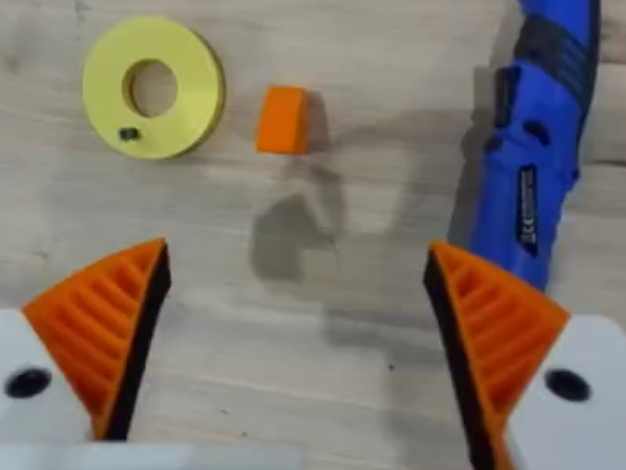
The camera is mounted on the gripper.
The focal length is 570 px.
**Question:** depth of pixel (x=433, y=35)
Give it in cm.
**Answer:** 36.1 centimeters.

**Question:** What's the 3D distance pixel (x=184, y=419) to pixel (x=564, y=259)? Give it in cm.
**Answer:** 27.7 centimeters.

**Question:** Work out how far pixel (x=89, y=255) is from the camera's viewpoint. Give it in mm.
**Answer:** 389 millimeters.

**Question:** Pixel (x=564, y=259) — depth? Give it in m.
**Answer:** 0.375 meters.

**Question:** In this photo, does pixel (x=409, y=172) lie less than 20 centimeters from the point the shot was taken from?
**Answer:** No.

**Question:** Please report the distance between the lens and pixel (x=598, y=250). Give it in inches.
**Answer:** 14.7 inches.

